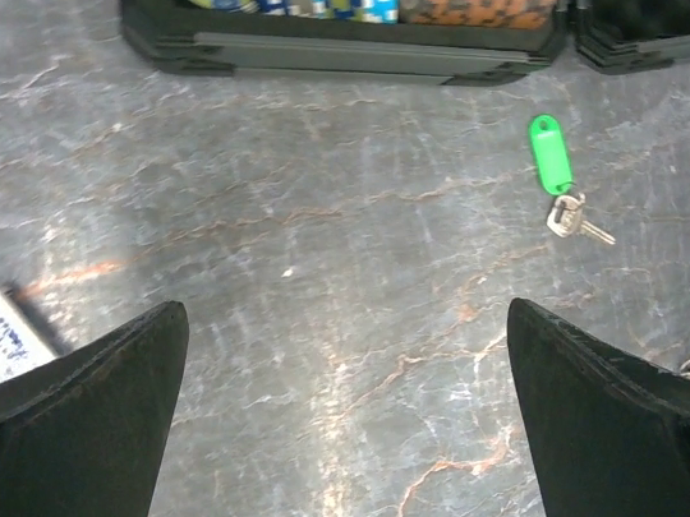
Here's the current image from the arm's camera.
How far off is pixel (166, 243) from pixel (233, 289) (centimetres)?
About 4 centimetres.

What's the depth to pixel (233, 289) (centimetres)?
About 28 centimetres.

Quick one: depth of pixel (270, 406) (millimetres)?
About 283 millimetres.

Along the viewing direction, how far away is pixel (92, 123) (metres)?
About 0.25 metres.

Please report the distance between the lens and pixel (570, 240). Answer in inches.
About 13 inches.

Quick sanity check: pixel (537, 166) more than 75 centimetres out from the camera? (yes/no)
No.

